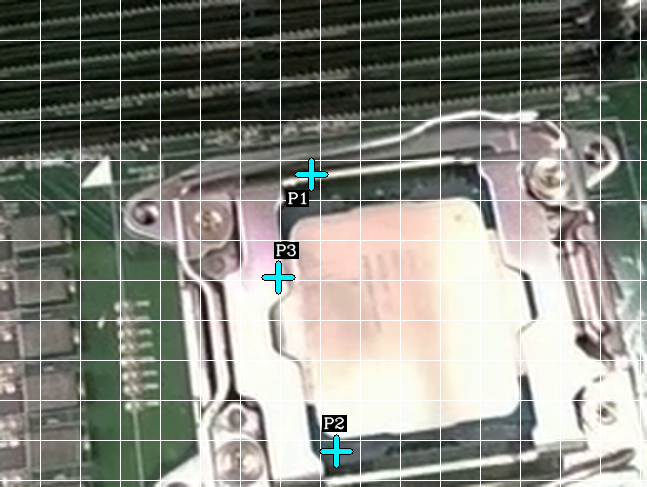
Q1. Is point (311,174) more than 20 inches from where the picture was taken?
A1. nope

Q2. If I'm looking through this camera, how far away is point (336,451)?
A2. 7.4 inches

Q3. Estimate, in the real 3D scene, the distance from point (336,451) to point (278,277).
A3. 1.3 inches

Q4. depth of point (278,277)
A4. 7.5 inches

